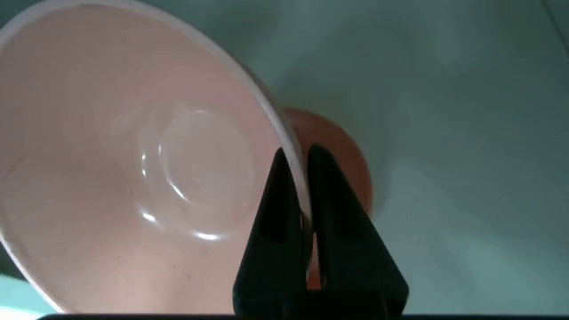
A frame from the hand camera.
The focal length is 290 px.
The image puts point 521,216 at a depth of 14 cm.
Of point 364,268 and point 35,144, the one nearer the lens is point 364,268.
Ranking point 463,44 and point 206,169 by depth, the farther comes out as point 463,44.
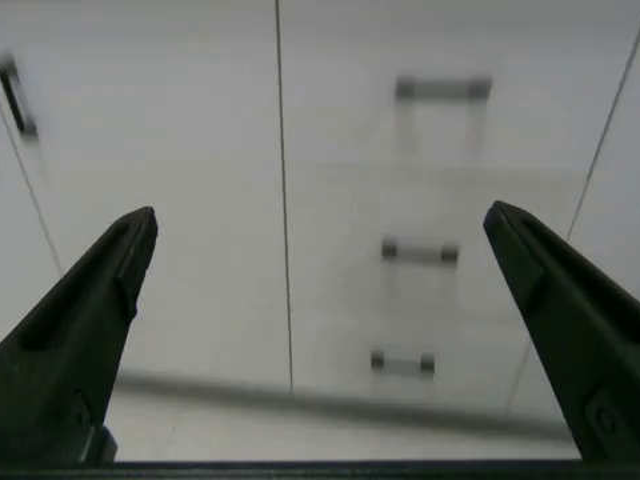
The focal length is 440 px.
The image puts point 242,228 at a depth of 62 cm.
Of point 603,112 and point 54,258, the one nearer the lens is point 603,112.
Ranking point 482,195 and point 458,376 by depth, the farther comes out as point 458,376.
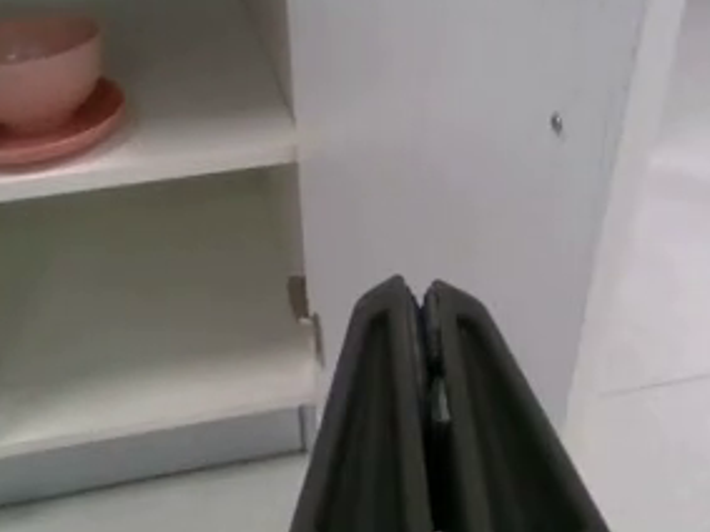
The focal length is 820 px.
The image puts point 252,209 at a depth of 110 cm.
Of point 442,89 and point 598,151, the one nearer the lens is point 598,151.
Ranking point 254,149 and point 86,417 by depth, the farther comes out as point 86,417.
